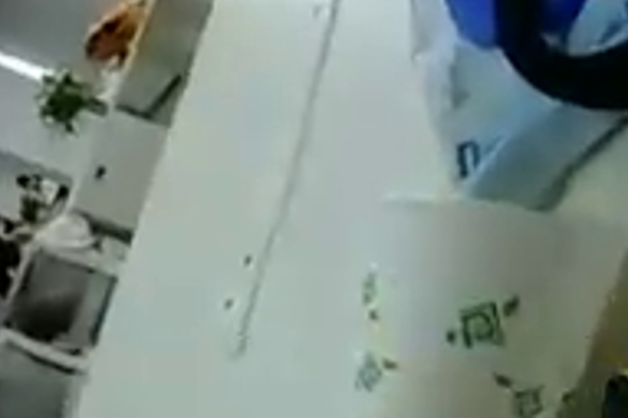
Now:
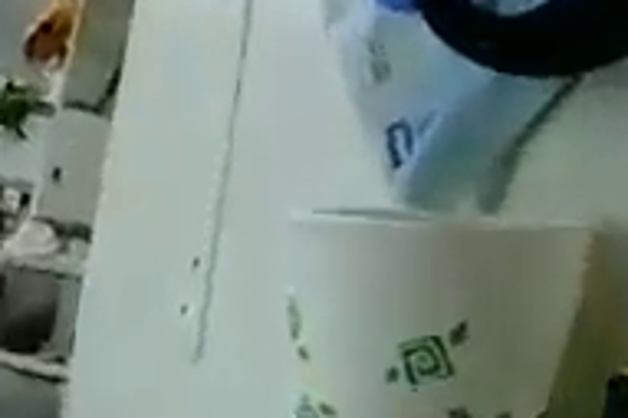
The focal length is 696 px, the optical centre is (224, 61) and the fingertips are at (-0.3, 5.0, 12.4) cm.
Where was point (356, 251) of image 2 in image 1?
[435, 227]
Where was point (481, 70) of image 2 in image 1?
[549, 101]
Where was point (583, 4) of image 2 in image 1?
out of view
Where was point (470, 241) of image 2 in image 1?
[533, 228]
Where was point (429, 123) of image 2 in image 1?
[496, 144]
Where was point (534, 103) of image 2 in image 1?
[592, 134]
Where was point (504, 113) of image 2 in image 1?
[565, 140]
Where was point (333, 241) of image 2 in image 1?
[415, 216]
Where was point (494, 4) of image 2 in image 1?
[566, 47]
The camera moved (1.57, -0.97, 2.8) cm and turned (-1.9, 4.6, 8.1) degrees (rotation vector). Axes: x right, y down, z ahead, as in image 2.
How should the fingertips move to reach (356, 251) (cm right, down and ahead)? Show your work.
In image 1: (435, 227)
Lens distortion: significant, but it mostly cancels in the depth
Without the rotation = (435, 227) rotated by (1.9, -4.6, -8.1) degrees = (393, 173)
Disparity in y = 173 − 251 = -78 px
Pixels from centre = 173 − 61 = 112 px
Depth = (focal length × move down − pixels from centre × move ahead) ÷ disparity = (696 × (-0.97) − 112 × 2.8) ÷ (-78) = (-675.12 − 313.6) ÷ (-78) = -988.72 ÷ (-78) = 12.7 cm
Right of the camera ≈ 2.5 cm
Down from the camera ≈ 3.6 cm
Offset = (right, down, depth) − fingertips = (2.5, 3.6, 12.7) − (-0.3, 5.0, 12.4) = (2.8, -1.4, 0.3) cm
Between the fingers? maybe
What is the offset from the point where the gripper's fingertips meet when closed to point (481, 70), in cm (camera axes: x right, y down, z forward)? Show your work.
In image 1: (549, 101)
Lens distortion: significant, but it mostly cancels in the depth
Without the rotation = (549, 101) rotated by (1.9, -4.6, -8.1) degrees = (484, 36)
Disparity in y = 36 − 70 = -34 px
Pixels from centre = 36 − 61 = -25 px
Depth = (focal length × move down − pixels from centre × move ahead) ÷ disparity = (696 × (-0.97) − (-25) × 2.8) ÷ (-34) = (-675.12 − (-70)) ÷ (-34) = -605.12 ÷ (-34) = 17.8 cm
Right of the camera ≈ 6.9 cm
Down from the camera ≈ 0.3 cm
Offset = (right, down, depth) − fingertips = (6.9, 0.3, 17.8) − (-0.3, 5.0, 12.4) = (7.2, -4.7, 5.4) cm
Between the fingers? no
